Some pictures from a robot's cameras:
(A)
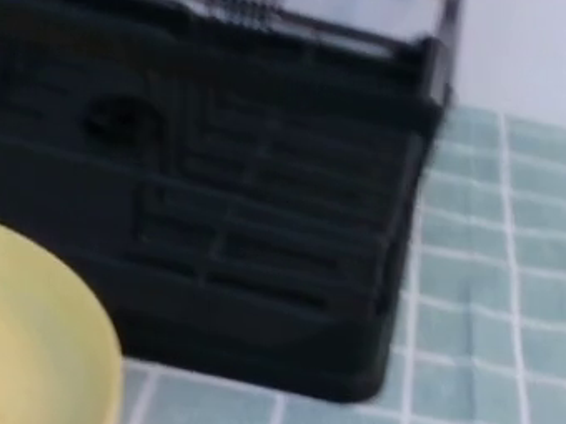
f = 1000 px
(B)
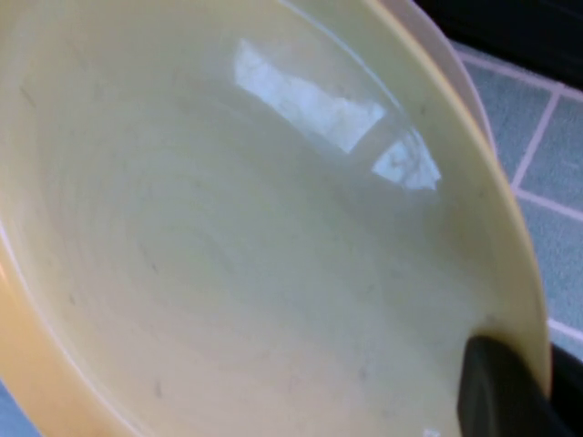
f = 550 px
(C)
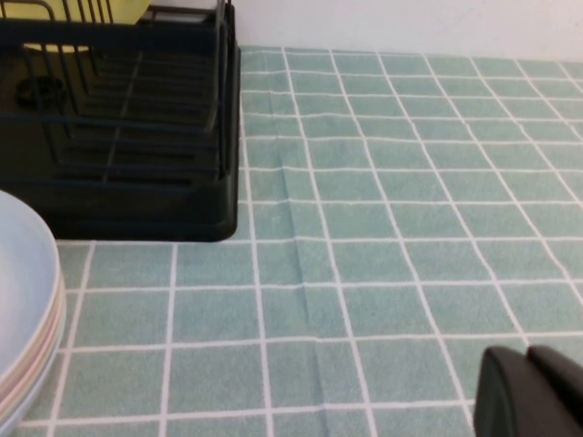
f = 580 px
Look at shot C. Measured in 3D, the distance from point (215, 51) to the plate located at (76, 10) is 264 mm.
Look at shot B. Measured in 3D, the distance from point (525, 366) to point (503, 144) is 151 mm.
